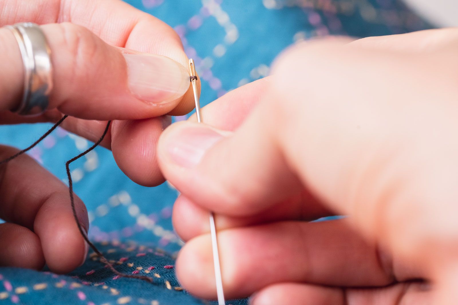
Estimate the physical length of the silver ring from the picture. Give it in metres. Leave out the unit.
0.020

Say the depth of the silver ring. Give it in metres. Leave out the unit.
0.120

